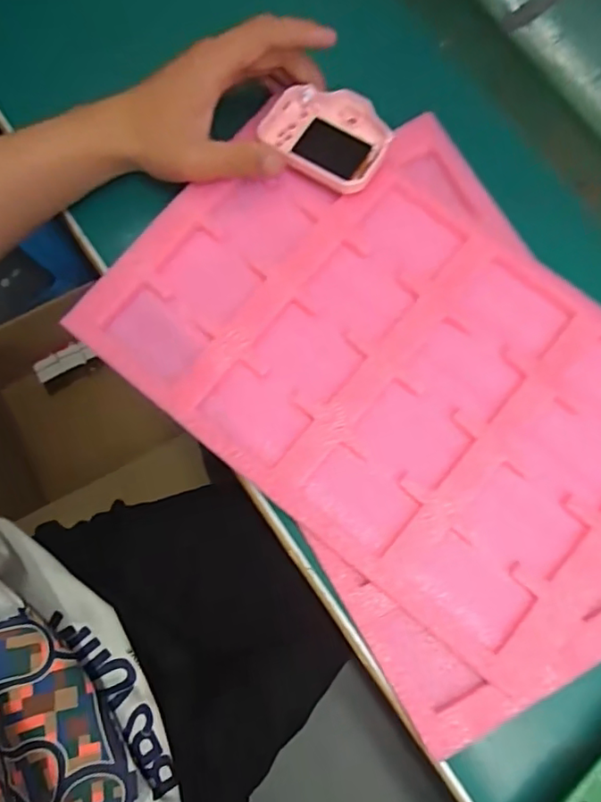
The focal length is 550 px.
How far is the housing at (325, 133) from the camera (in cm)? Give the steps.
Edges: (277, 98), (379, 166)
Real size: about 8.4 cm
Size in pixels = sqrt((379 - 277)^2 + (166 - 98)^2) = 123 px
Depth = focal length * real size / size in pixels = 550 * 8.4 / 123 = 37.6 cm
